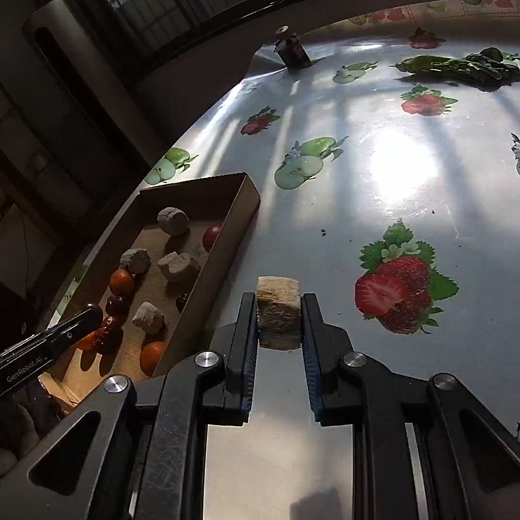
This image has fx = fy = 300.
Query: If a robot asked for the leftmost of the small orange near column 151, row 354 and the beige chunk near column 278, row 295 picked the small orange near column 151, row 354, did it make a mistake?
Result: no
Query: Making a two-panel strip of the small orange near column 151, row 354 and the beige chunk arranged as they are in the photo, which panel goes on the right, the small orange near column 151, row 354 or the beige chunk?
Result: the beige chunk
